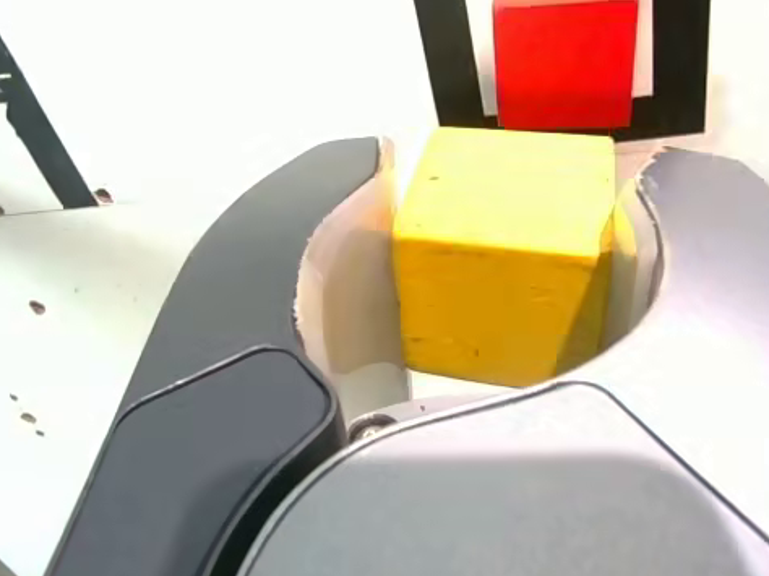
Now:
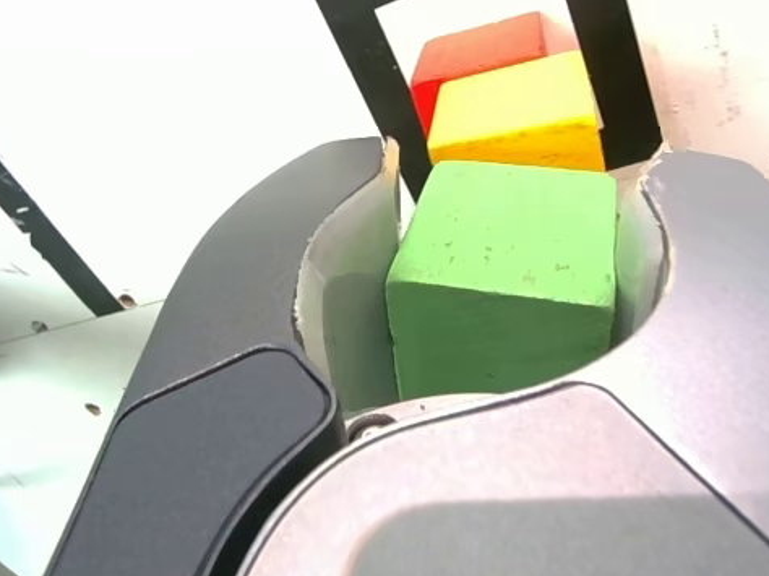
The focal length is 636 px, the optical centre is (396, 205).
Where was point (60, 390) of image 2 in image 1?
[6, 284]
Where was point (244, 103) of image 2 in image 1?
[286, 0]
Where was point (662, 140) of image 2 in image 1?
[705, 116]
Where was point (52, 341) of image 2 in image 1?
[7, 228]
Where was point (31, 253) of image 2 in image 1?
[4, 127]
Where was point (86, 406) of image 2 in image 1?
[30, 303]
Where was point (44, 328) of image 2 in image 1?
[0, 212]
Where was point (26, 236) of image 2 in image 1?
[2, 106]
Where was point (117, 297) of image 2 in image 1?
[93, 191]
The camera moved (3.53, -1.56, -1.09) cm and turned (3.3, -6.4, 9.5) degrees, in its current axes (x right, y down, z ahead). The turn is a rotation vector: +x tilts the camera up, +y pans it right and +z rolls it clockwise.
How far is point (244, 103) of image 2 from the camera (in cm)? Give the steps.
Same point in image 1: (286, 0)
Lens distortion: small
With the camera's turn undone = (286, 0) rotated by (-3.3, 6.4, -9.5) degrees = (331, 57)
Shift in x = 331 − 244 = 87 px
Pixels from centre = 331 − 396 = -65 px
Depth = (focal length × move right − pixels from centre × move ahead) ÷ shift = (636 × 3.53 − (-65) × (-1.09)) ÷ 87 = (2245.08 − 70.85) ÷ 87 = 2174.23 ÷ 87 = 25.0 cm
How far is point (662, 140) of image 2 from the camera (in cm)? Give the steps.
Same point in image 1: (705, 116)
Lens distortion: small
With the camera's turn undone = (705, 116) rotated by (-3.3, 6.4, -9.5) degrees = (777, 90)
Shift in x = 777 − 662 = 115 px
Pixels from centre = 777 − 396 = 381 px
Depth = (focal length × move right − pixels from centre × move ahead) ÷ shift = (636 × 3.53 − 381 × (-1.09)) ÷ 115 = (2245.08 − (-415.29)) ÷ 115 = 2660.37 ÷ 115 = 23.1 cm
